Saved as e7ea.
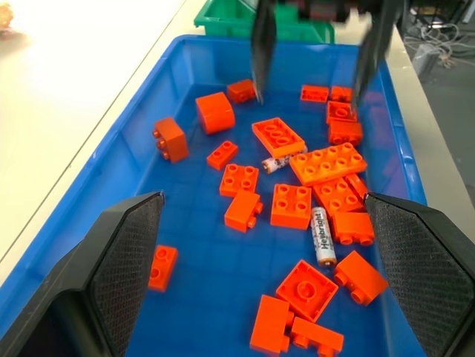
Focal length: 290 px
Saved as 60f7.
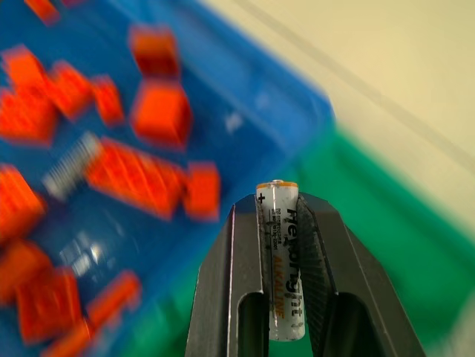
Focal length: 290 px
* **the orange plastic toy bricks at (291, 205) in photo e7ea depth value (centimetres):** 23
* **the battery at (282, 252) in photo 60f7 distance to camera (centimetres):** 9
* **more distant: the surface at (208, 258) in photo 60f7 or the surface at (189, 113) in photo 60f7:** surface at (189, 113) in photo 60f7
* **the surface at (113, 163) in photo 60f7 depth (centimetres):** 20
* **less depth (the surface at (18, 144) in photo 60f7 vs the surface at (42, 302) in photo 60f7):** surface at (42, 302) in photo 60f7
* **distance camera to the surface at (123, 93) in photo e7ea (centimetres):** 35
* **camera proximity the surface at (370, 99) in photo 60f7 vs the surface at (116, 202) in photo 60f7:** surface at (116, 202) in photo 60f7
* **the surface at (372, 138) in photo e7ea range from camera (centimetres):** 26
